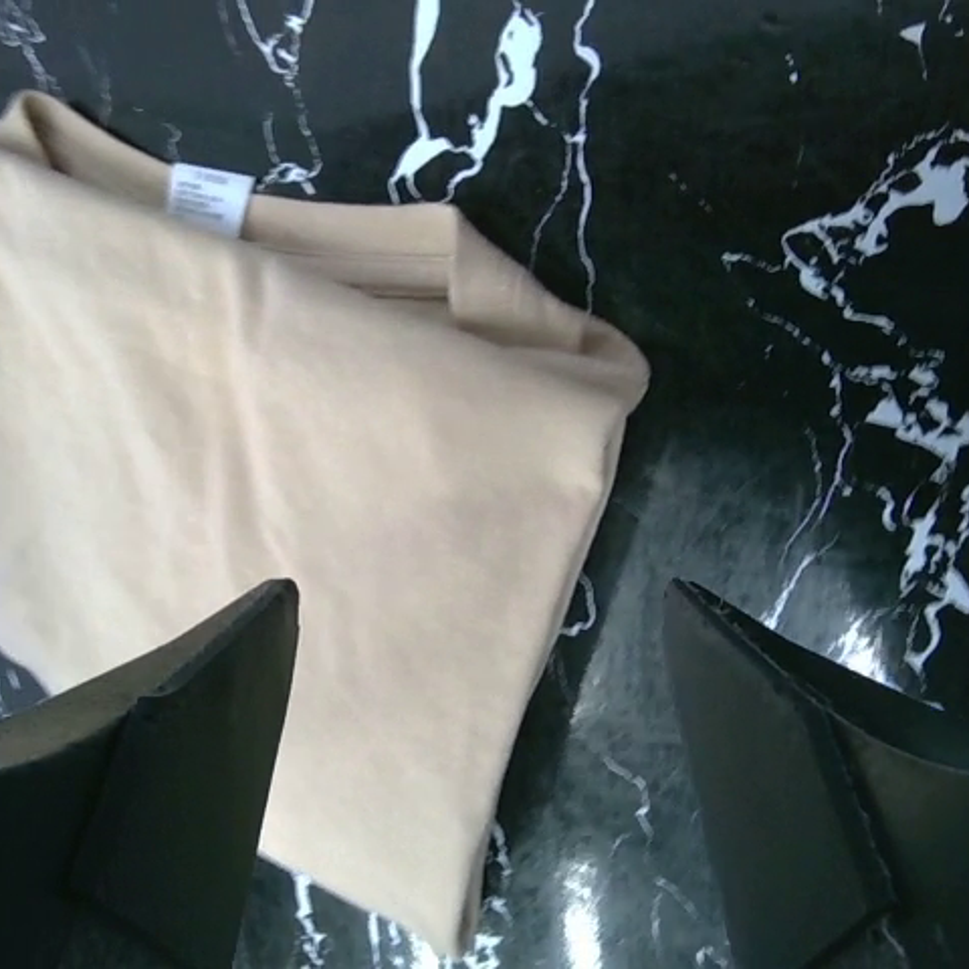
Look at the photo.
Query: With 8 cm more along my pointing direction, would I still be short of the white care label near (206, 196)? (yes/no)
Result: yes
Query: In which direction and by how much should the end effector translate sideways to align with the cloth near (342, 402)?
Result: left by 3.6 cm
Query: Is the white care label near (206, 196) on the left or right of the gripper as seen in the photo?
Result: left
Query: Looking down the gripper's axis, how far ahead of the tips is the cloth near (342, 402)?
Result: approx. 7.1 cm
